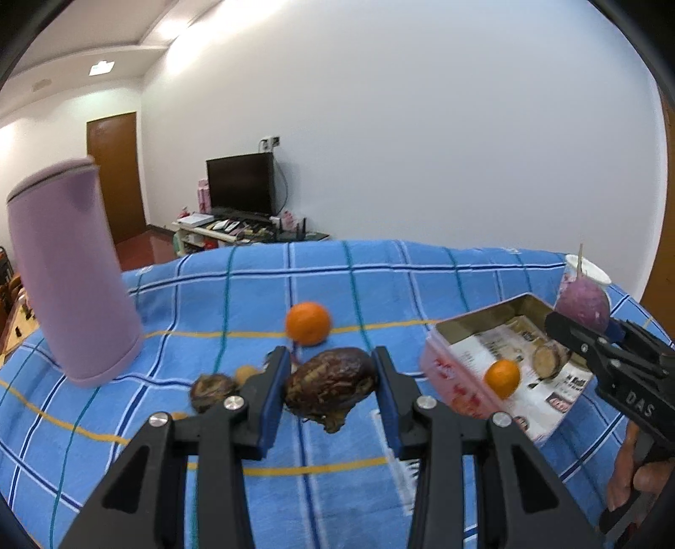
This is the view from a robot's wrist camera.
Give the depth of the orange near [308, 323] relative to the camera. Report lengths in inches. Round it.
10 in

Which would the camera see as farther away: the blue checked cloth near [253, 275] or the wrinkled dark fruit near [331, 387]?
the blue checked cloth

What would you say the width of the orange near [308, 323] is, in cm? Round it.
5 cm

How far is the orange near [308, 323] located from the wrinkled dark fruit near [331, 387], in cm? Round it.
16 cm

